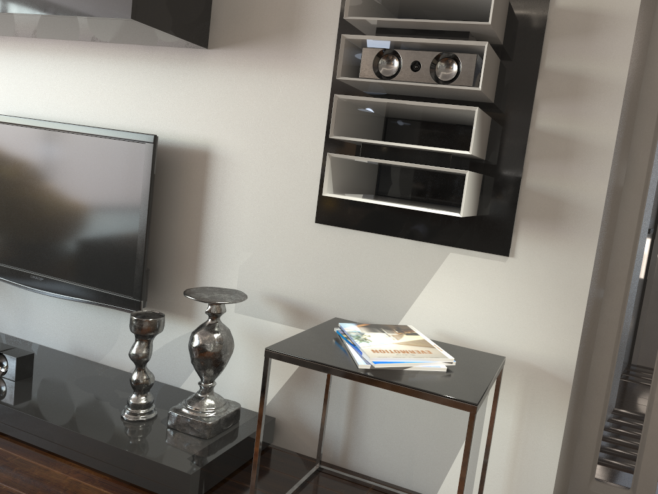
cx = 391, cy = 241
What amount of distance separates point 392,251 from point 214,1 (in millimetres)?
1167

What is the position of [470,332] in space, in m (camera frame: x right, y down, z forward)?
(0.26, 0.30, 1.88)

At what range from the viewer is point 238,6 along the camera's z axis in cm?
210

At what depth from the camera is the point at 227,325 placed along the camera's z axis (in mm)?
2206

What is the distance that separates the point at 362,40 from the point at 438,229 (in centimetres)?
65

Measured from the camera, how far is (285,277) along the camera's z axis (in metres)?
2.10

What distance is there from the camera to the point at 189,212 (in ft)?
7.33

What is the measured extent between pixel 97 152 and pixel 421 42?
136cm

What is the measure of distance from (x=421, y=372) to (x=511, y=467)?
0.60 m

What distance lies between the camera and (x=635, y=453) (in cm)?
201

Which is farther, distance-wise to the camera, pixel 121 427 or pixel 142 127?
pixel 142 127

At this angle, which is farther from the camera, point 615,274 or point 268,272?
point 268,272

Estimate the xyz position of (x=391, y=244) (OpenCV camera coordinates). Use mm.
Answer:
(2, 9, 1953)

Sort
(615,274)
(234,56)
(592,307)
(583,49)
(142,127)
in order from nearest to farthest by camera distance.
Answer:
(583,49), (592,307), (615,274), (234,56), (142,127)

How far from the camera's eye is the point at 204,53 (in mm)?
2165

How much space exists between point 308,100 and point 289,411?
1.15m

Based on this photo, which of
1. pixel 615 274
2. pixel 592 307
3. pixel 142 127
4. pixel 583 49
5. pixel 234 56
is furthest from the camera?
pixel 142 127

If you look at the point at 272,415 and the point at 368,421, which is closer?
the point at 368,421

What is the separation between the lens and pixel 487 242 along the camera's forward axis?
183cm

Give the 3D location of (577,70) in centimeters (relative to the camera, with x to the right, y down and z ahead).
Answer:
(56, -52, 171)

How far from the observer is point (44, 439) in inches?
75.1

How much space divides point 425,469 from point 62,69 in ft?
7.23

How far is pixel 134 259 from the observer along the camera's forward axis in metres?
2.17
